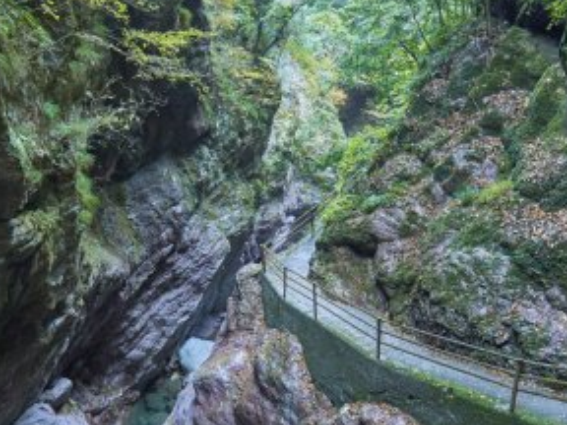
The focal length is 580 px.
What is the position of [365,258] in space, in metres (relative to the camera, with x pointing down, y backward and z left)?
(1.16, -14.08, -1.84)

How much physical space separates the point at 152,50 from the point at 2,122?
9386mm

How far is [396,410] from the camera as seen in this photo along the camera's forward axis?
9734 mm

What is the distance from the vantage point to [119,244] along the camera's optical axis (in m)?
15.3

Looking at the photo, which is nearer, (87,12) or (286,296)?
(87,12)

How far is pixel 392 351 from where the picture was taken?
10599 mm

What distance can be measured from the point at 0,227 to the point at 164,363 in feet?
41.8

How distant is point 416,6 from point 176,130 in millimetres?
8639

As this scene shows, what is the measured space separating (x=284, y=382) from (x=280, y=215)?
672 inches

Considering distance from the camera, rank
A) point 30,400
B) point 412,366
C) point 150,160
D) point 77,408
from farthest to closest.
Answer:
point 150,160
point 77,408
point 30,400
point 412,366

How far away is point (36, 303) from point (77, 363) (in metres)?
7.17

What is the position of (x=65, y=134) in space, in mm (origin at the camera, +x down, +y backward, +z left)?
(-1275, -9371, 3626)

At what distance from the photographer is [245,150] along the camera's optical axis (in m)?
23.3

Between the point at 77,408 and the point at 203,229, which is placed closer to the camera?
the point at 77,408

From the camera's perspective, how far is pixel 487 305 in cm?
1084

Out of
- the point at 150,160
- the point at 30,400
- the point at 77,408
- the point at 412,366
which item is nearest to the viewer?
the point at 412,366

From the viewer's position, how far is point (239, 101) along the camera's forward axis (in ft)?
73.4

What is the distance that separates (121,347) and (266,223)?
1165 cm

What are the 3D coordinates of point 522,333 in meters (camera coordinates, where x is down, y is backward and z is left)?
(2.08, -10.15, -3.90)

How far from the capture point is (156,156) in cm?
1841

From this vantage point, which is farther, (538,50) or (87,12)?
(538,50)

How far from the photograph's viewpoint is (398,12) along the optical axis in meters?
20.5

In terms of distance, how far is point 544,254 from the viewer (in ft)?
35.6
